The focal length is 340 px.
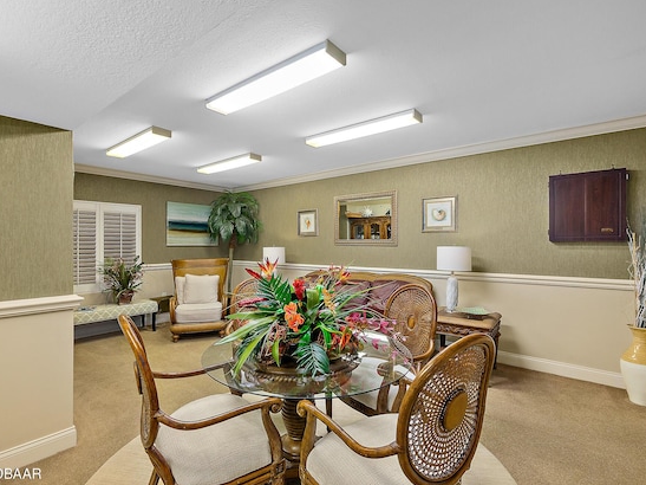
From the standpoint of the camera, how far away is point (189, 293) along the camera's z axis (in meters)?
5.15

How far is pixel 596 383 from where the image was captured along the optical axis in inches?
128

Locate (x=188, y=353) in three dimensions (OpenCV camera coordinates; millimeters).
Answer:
(-1695, 1389, 4230)

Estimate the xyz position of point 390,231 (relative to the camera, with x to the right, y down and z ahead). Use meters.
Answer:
(0.95, -0.16, 4.77)

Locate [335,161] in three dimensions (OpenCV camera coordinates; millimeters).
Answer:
(181, -1148, 4793)

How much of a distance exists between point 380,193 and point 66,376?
3.96 m

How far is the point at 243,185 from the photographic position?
6619mm

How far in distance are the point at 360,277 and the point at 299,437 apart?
3.01m

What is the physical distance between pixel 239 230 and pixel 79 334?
112 inches

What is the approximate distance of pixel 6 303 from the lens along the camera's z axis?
207cm

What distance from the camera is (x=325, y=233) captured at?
5.50 metres

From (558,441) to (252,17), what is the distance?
324 centimetres

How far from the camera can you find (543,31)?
1817 millimetres

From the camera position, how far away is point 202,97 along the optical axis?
8.60ft

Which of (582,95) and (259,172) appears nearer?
(582,95)

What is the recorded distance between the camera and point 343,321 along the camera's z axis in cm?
173

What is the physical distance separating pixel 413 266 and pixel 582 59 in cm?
286

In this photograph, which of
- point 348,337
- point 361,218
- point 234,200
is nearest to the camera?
point 348,337

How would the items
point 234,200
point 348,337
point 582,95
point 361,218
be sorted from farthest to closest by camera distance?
point 234,200 > point 361,218 > point 582,95 > point 348,337

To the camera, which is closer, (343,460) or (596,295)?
(343,460)

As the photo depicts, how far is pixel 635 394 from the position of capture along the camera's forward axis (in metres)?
2.82

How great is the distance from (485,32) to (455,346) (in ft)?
5.56

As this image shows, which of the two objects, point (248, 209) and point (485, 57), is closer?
point (485, 57)
